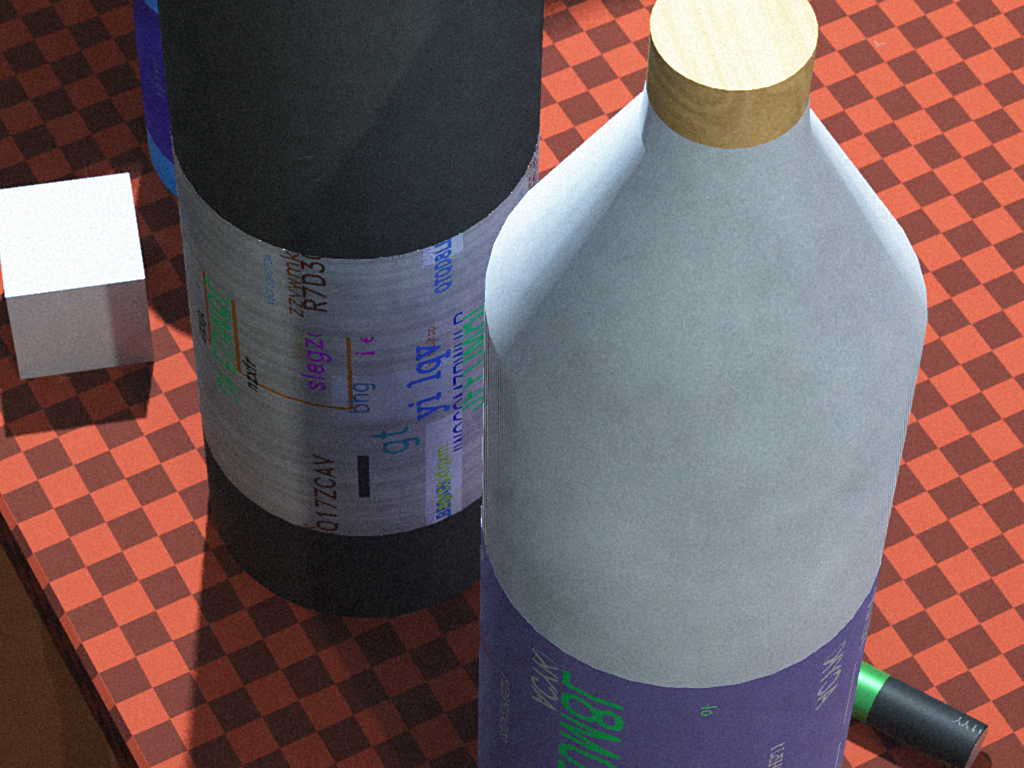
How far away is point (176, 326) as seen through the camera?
0.928 meters

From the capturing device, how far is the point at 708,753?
0.702m

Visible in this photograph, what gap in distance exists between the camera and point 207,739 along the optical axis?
2.781 feet

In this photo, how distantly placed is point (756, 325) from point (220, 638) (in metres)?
0.301

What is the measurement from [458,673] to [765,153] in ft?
1.001

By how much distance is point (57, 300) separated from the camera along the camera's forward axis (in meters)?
0.890

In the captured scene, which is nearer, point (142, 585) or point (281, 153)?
point (281, 153)

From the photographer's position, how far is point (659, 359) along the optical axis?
607 millimetres

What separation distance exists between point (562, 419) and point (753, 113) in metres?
0.079

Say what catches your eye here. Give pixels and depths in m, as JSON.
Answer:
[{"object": "block", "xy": [74, 276], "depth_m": 0.889}, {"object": "bottle", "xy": [692, 419], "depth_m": 0.611}]

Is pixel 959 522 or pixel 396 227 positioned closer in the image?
pixel 396 227

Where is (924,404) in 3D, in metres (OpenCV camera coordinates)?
(0.117, 0.006, 0.915)

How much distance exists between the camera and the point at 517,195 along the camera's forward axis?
0.763m

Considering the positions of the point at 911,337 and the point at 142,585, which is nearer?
the point at 911,337

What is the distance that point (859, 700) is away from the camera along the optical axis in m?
0.844

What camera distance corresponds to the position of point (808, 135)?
1.958 feet

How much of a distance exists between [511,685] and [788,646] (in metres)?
0.072

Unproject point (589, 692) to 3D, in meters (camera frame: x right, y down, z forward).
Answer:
(0.017, 0.066, 0.690)
